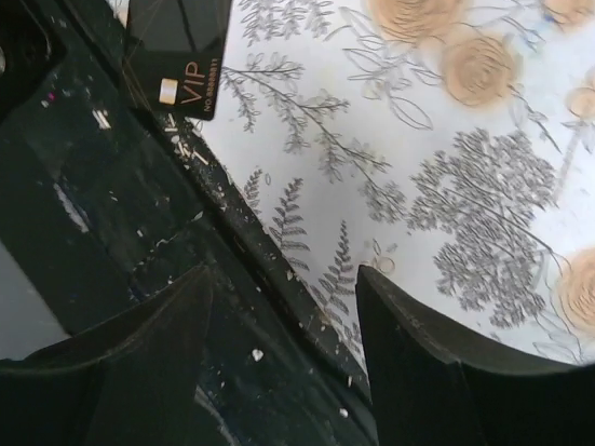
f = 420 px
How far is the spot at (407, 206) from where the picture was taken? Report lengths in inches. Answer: 7 inches
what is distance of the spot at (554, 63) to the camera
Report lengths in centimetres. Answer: 17 centimetres
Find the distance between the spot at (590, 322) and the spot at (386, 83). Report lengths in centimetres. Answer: 13 centimetres
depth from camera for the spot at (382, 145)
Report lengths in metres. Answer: 0.19 metres
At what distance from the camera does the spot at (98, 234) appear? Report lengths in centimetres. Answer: 23 centimetres
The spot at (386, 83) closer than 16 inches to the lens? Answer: yes
